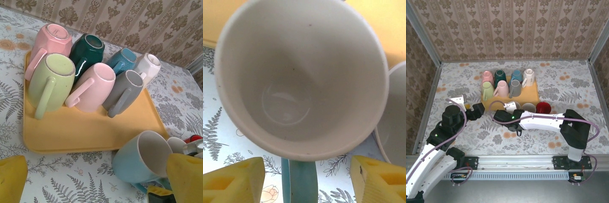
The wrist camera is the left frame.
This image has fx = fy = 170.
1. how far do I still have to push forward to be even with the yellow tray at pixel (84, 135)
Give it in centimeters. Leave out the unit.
22.0
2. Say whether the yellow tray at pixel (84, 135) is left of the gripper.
Yes.
